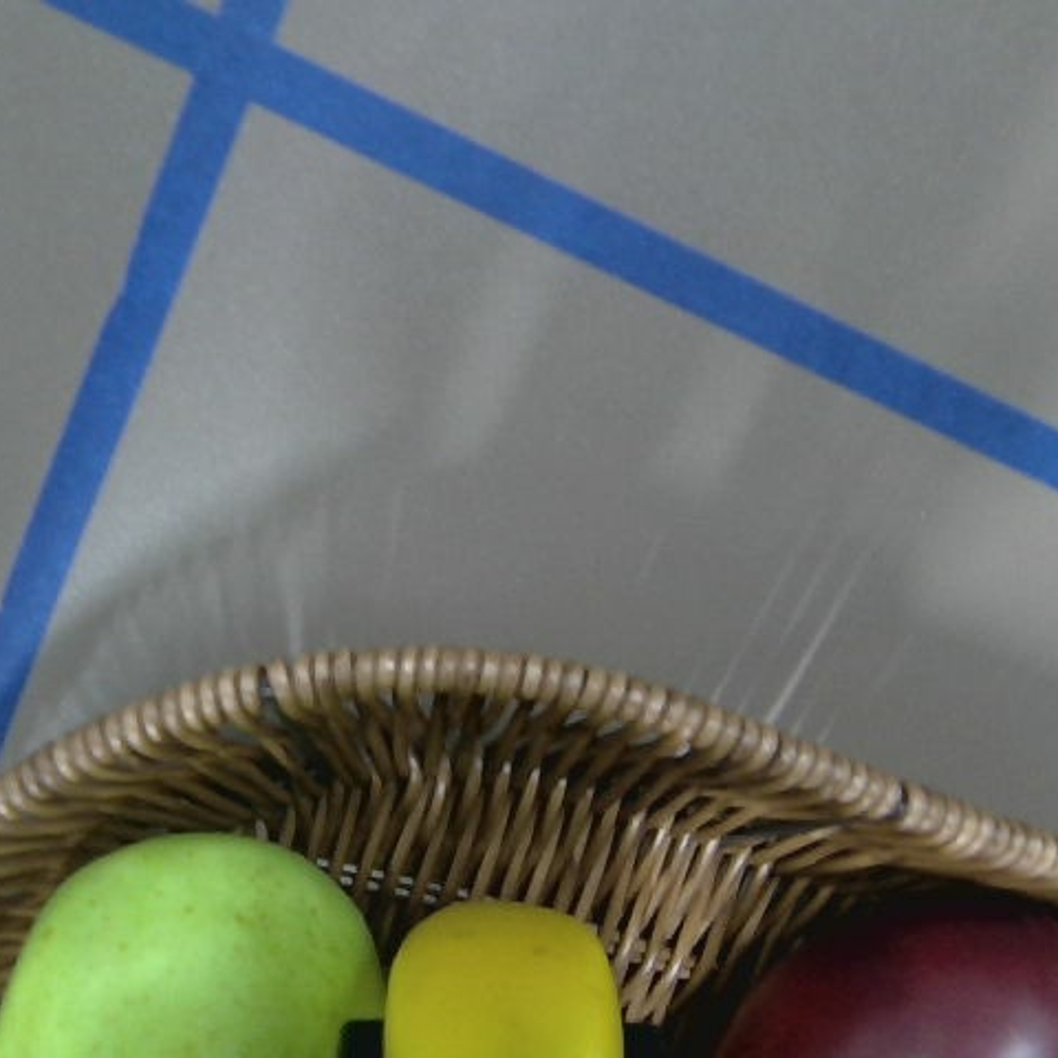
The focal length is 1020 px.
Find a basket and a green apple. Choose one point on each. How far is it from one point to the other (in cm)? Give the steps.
Basket: pixel (437, 772), depth ≈ 19.5 cm
Green apple: pixel (212, 946), depth ≈ 15.4 cm
Difference across the image ≈ 3.9 cm
Depth difference = 19.5 - 15.4 = 4.1 cm
Straight-line distance = √(difference across the image² + depth difference²) = √(3.9² + 4.1²) = 5.7 cm
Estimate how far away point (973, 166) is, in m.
0.176
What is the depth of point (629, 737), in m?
0.166
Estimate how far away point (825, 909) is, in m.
0.207
